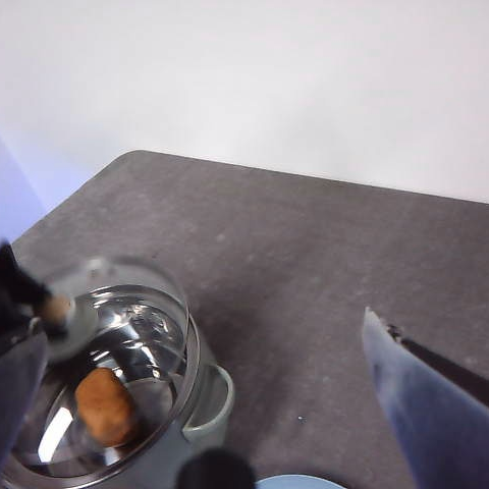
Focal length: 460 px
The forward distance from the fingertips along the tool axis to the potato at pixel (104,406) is 10.3 inches.
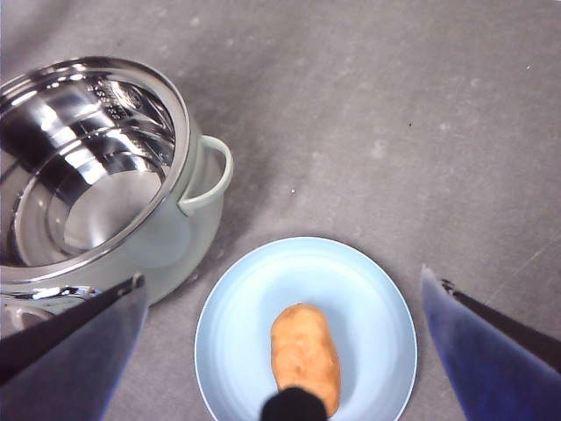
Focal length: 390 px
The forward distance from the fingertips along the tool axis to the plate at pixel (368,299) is 8.4 inches.
